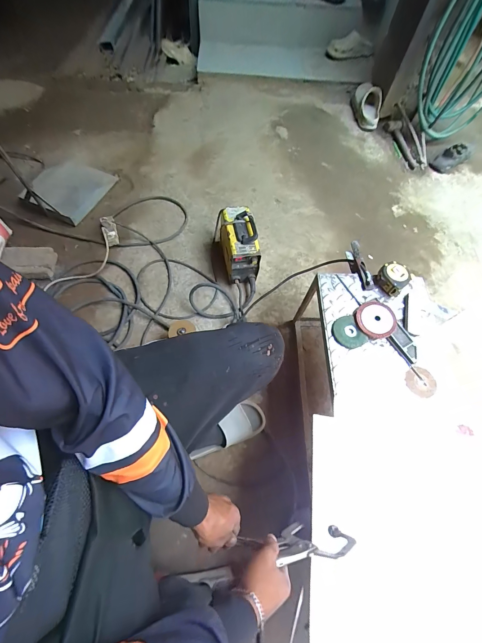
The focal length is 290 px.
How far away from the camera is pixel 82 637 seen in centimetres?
29.4

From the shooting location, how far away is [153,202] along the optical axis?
1.223 m

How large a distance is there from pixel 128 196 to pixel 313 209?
0.806 meters

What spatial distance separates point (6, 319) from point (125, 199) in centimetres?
117.7

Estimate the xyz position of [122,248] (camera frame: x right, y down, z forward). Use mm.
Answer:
(-457, -280, 1114)

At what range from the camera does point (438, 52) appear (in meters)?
1.336

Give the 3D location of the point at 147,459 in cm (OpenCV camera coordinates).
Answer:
(-11.5, 16.9, 35.5)

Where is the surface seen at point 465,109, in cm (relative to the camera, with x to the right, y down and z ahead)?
(125.0, -118.3, 160.8)

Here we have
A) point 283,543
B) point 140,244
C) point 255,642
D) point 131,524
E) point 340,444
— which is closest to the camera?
point 131,524

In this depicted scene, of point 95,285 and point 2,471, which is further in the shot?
point 95,285

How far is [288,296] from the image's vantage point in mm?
1111

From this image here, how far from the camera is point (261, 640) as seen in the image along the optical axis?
0.690 meters

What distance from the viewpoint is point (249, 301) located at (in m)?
1.061

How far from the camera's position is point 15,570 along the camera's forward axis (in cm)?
24.0

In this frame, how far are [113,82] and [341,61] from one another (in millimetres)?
1358

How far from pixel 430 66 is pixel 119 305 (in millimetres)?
1813

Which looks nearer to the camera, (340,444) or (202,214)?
(340,444)

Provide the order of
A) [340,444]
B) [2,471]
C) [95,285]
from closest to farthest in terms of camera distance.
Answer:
[2,471]
[340,444]
[95,285]

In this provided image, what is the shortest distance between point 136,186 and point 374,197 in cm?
111.2

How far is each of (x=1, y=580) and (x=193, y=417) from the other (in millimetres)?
250

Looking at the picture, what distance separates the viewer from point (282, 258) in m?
1.188

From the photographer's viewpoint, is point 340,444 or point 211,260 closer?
point 340,444

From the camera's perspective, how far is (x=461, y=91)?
1558mm
